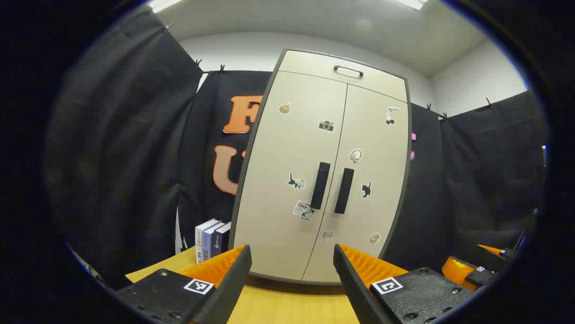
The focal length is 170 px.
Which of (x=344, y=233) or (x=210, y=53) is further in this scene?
(x=210, y=53)

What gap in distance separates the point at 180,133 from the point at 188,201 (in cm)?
56.2

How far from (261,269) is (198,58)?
1.770m

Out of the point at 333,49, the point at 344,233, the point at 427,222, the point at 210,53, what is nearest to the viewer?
the point at 344,233

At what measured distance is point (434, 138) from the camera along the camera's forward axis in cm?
90.3

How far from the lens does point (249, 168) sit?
1.669 feet

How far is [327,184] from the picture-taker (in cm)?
49.1

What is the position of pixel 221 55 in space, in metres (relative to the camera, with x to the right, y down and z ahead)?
(-0.618, -1.117, 1.163)

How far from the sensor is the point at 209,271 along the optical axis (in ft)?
0.279

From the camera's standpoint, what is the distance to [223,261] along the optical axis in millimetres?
104

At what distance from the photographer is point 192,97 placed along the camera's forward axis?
106.7 cm

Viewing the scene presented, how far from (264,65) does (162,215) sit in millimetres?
1514

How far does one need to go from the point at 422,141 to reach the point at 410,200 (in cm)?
48.7

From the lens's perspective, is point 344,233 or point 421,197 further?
point 421,197

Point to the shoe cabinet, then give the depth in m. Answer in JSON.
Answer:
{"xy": [321, 173], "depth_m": 0.462}

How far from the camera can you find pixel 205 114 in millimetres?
1114

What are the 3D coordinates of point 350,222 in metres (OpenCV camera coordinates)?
(0.198, 0.219, 0.475)

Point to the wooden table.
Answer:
[284,315]

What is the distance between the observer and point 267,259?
48.6 centimetres
